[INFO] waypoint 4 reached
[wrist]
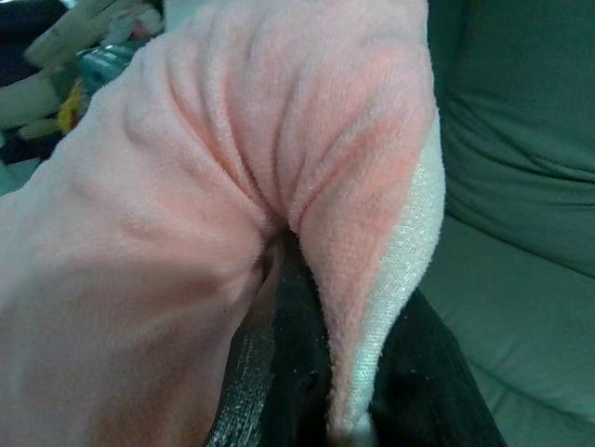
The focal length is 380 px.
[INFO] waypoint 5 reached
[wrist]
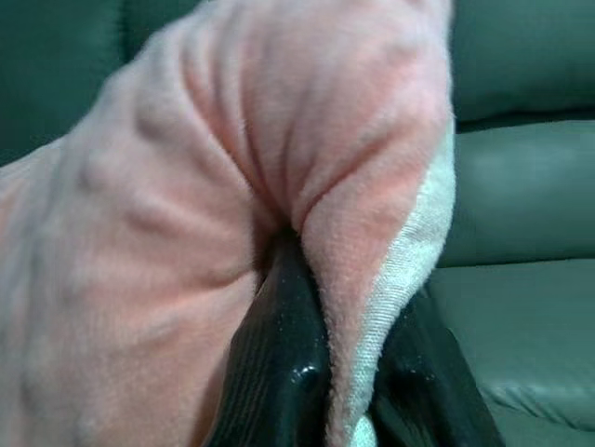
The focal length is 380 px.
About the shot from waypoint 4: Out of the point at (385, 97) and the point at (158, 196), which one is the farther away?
The point at (158, 196)

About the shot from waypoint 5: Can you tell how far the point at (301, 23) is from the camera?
3.4 inches

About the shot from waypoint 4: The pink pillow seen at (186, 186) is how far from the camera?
3.9 inches

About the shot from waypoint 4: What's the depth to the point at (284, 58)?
3.4 inches

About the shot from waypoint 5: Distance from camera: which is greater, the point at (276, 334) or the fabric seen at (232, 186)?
The fabric seen at (232, 186)

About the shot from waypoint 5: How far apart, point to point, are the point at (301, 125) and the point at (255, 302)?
1.5 inches

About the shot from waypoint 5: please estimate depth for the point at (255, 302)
2.9 inches

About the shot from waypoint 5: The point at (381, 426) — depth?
2.4 inches

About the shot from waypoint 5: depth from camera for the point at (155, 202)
3.8 inches

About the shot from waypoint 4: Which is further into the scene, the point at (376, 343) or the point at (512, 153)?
The point at (512, 153)

